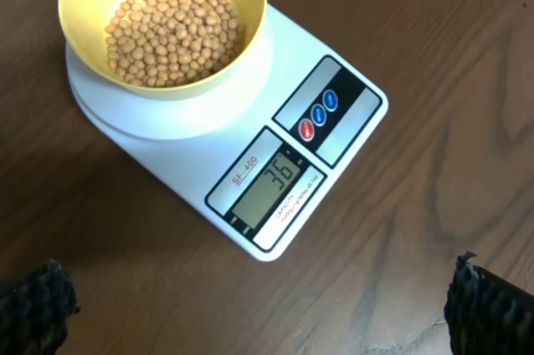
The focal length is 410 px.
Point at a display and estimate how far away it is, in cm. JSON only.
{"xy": [278, 175], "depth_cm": 27.4}
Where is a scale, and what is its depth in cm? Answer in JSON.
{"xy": [251, 145], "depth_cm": 27.5}
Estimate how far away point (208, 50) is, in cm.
25.9
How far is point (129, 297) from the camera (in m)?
0.264
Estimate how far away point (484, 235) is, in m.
0.288
